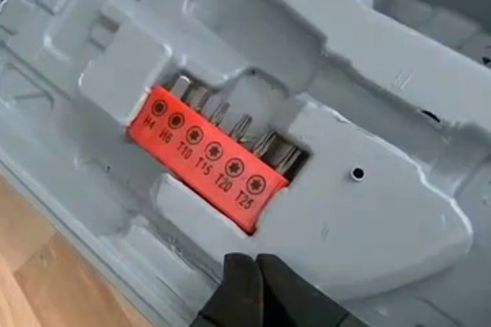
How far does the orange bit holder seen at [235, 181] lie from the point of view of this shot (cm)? approximately 12.4 centimeters
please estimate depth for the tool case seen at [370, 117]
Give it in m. approximately 0.116 meters
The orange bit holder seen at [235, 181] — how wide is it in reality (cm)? approximately 1.8 centimeters
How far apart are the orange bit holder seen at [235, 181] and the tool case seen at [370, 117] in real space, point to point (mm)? approximately 40 millimeters
